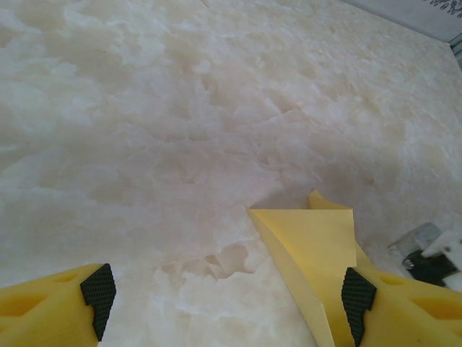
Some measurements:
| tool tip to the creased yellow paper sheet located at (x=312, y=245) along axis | 11.3cm |
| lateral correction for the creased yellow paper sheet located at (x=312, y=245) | Right |
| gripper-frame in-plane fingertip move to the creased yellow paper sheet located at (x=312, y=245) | Right: 6.8cm; down: 8.0cm |
